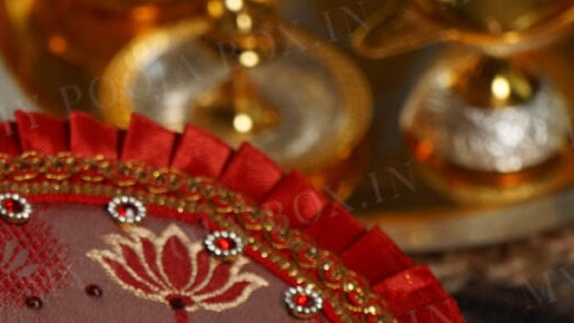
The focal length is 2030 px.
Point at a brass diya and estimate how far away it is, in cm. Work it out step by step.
Location: (248, 86)
Opposite edges: (119, 52), (370, 119)
Size in the image = √((370 − 119)² + (119 − 52)²) = 260 px
Real size ≈ 9.4 cm
Depth = focal length × real size / size in the image = 2030 × 9.4 / 260 = 73.4 cm
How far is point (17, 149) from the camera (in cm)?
56.7
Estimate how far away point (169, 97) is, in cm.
73.8
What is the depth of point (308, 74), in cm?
74.6
